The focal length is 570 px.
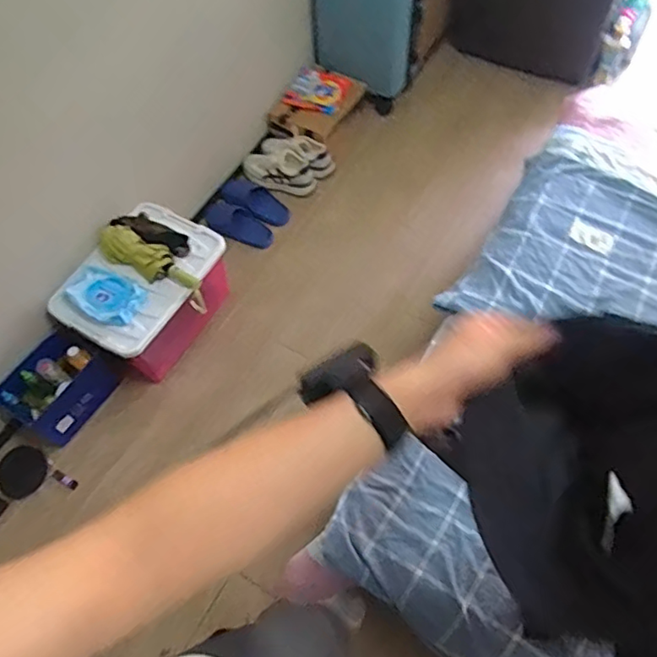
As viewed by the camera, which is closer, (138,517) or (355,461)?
(138,517)

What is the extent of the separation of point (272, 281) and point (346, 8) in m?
0.927

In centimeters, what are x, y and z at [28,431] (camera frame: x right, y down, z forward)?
(-82.7, 28.5, 157.3)

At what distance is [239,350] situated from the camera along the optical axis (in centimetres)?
176.5

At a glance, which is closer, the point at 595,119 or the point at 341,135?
the point at 595,119

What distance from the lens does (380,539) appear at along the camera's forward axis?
107.3 cm

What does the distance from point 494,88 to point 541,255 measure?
98.1cm

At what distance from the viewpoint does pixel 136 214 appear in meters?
1.625

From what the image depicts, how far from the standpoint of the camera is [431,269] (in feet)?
5.838

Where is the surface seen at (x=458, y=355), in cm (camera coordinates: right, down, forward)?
(10.4, 2.1, 45.6)

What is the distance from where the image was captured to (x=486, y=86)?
2.050 meters

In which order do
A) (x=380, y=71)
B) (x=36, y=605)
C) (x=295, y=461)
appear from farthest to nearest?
(x=380, y=71) > (x=295, y=461) > (x=36, y=605)

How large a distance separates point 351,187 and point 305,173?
0.165 metres

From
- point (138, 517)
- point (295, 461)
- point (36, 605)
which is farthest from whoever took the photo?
point (295, 461)

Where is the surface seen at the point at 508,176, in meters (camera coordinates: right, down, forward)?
(0.602, -0.506, 1.906)

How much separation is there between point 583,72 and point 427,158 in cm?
62.8

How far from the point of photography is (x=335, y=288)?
178.4cm

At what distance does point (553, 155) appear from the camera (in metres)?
1.460

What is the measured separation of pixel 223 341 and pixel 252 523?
141.3 centimetres

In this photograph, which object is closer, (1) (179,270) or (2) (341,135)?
(1) (179,270)

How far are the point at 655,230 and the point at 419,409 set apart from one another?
1.181 metres

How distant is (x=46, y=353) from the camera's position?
155.1cm

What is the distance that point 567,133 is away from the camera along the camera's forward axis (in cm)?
149.7
